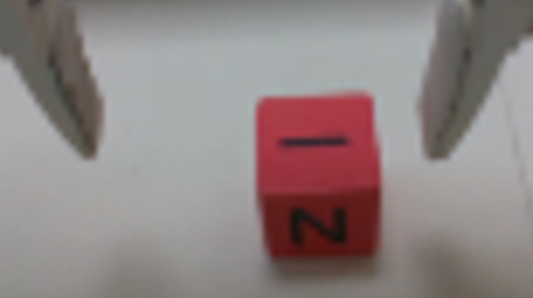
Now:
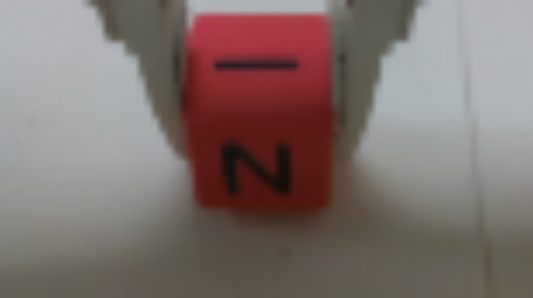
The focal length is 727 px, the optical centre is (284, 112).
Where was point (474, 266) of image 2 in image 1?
out of view
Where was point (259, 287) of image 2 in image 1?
out of view
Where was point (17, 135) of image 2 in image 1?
[127, 186]
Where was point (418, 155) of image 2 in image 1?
[476, 183]
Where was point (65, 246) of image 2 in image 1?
[188, 281]
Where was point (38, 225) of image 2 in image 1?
[161, 265]
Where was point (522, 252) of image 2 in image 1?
out of view
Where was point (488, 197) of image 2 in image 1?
out of view
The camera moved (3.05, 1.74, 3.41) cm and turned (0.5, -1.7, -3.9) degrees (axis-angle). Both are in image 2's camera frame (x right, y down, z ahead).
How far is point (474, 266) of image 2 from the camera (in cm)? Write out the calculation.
Match in image 1: out of view, so can't triangulate
Estimated depth ~ 17.9 cm
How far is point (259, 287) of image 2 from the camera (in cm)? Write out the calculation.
Match in image 1: out of view, so can't triangulate
Estimated depth ~ 18.0 cm
